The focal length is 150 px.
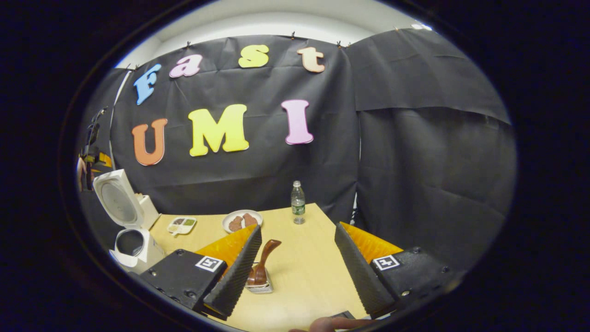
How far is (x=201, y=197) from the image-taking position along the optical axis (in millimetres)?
728

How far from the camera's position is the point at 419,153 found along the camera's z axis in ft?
1.85

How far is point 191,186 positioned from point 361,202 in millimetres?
1137

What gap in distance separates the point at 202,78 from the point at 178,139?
18.21 inches

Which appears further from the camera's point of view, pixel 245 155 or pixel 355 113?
pixel 355 113

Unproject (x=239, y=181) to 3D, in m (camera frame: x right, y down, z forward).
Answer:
(-0.321, 0.086, 0.796)

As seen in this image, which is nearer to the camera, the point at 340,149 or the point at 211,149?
the point at 211,149

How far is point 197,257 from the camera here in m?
0.06

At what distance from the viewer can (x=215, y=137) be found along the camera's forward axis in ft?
2.40

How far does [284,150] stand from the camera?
849 millimetres

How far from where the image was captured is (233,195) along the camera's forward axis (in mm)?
794

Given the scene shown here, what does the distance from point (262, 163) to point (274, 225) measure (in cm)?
39.3

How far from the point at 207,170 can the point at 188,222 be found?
35.3 cm

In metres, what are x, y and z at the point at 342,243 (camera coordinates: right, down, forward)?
(0.042, 0.077, 0.114)

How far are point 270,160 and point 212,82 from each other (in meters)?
0.68

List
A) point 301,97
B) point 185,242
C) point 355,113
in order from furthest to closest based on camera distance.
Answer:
1. point 355,113
2. point 301,97
3. point 185,242

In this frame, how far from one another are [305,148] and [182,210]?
90.8 centimetres

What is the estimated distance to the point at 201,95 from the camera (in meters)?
0.65

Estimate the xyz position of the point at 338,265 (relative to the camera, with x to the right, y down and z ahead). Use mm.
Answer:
(137, 360, 371)

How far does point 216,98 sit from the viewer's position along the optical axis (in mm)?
689

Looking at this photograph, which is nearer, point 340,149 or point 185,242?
point 185,242

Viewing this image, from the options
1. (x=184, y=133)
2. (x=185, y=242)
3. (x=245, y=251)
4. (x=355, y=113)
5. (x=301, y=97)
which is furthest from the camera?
(x=355, y=113)

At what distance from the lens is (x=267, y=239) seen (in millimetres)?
532
